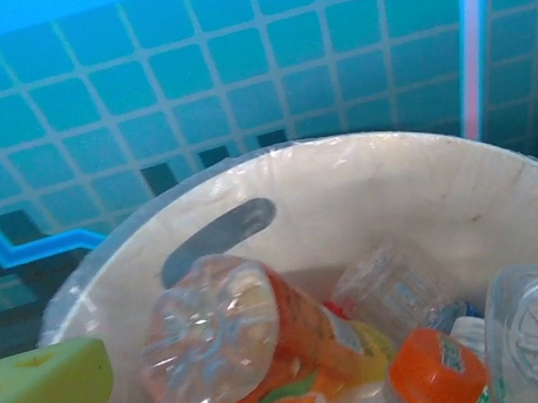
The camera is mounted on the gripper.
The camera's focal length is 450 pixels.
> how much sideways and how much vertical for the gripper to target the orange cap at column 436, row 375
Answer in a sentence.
To face the orange cap at column 436, row 375 head-on, the hand should translate 3.9 cm right and 5.4 cm down.
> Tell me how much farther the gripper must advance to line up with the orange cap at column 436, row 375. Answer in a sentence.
To be level with the orange cap at column 436, row 375, the gripper must still advance 4.4 cm.
